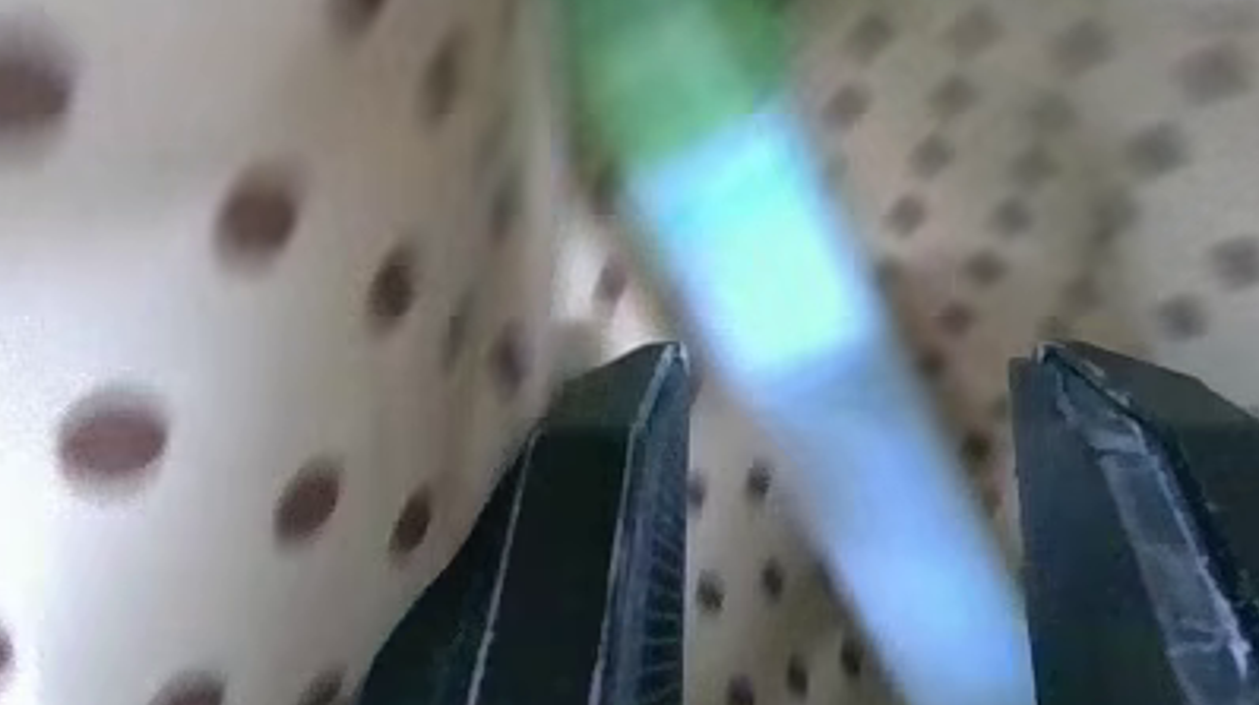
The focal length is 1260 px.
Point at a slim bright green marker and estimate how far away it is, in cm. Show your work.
Location: (757, 270)
Endpoints: (672, 300), (849, 231)
Size in pixels = √((849 - 672)² + (300 - 231)²) = 190 px
Real size ≈ 1.7 cm
Depth = focal length · real size / size in pixels = 1260 · 1.7 / 190 = 11.3 cm
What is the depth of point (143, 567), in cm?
6.1
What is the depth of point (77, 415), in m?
0.058
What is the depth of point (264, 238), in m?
0.062
